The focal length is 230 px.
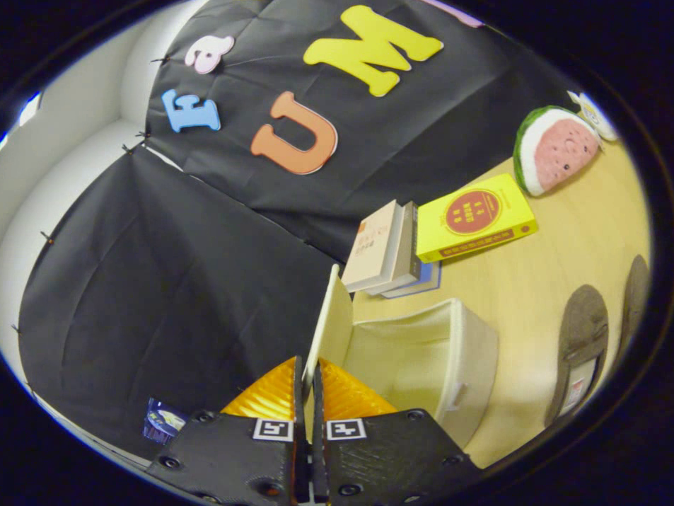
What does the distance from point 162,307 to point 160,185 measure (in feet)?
2.413

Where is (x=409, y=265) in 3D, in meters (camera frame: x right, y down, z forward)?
(0.167, 0.031, 0.502)

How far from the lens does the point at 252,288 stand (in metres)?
0.939

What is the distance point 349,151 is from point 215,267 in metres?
0.783

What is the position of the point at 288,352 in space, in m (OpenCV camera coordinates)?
(-0.206, 0.501, 0.902)

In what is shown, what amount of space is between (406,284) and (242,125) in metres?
0.901

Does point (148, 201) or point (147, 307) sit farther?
point (148, 201)

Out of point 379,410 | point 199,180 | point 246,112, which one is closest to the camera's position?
point 379,410

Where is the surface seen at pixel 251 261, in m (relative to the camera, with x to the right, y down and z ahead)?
(-0.381, 0.043, 0.970)

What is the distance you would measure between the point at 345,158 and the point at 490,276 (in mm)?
628

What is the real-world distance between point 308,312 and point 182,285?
59.2 centimetres

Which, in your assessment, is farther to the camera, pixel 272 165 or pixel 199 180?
pixel 199 180

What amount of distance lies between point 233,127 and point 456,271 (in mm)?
1004

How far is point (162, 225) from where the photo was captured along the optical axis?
85.9 centimetres

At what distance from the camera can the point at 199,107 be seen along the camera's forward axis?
677 millimetres

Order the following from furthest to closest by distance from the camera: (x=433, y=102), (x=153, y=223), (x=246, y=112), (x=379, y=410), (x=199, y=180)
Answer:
1. (x=199, y=180)
2. (x=153, y=223)
3. (x=246, y=112)
4. (x=433, y=102)
5. (x=379, y=410)

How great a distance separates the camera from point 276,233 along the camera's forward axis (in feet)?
3.422

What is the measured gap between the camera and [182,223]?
0.903 metres

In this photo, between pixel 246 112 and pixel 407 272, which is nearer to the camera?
pixel 407 272

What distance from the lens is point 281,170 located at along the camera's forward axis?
33.81 inches

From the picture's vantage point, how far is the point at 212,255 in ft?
3.025

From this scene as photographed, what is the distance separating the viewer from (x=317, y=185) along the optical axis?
858 millimetres

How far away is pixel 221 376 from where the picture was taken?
30.02 inches
